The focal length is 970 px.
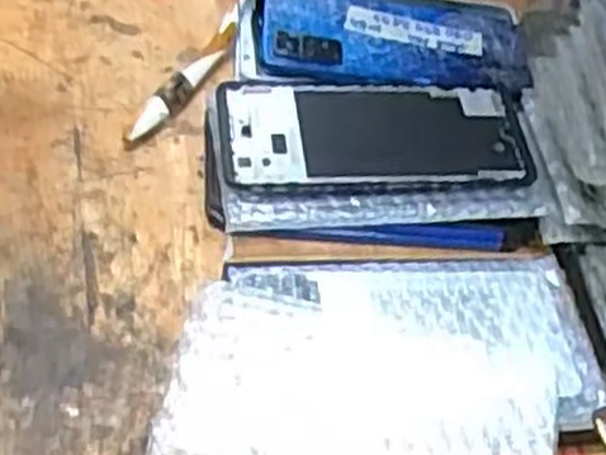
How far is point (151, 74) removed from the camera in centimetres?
54.4

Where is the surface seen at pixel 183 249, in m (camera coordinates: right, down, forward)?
(-0.059, 0.011, 0.477)

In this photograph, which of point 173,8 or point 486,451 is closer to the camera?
point 486,451

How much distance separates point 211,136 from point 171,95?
0.131ft

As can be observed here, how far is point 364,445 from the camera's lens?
0.403 meters

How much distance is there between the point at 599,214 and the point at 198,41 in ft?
0.797

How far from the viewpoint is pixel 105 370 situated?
1.415 ft

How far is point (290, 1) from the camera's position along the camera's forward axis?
0.578m

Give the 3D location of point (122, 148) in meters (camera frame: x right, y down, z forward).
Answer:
(-0.094, -0.041, 0.504)

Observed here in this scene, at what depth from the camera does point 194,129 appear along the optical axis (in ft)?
1.734

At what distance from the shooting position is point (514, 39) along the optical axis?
602 millimetres

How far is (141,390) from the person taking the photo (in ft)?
1.388

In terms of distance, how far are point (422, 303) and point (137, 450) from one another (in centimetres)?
14.9

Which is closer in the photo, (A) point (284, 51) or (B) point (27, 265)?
(B) point (27, 265)

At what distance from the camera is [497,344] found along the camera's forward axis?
45.3cm

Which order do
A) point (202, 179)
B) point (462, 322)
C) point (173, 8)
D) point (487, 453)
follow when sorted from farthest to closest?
point (173, 8), point (202, 179), point (462, 322), point (487, 453)

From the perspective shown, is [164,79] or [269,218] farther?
[164,79]

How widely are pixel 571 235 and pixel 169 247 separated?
0.203m

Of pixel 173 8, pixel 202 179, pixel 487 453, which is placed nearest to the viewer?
pixel 487 453

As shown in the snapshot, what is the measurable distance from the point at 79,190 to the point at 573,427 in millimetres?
262

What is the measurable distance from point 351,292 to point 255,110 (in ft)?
0.380

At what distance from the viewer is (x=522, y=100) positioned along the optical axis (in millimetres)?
540

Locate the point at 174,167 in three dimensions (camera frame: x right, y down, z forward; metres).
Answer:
(-0.067, -0.031, 0.508)
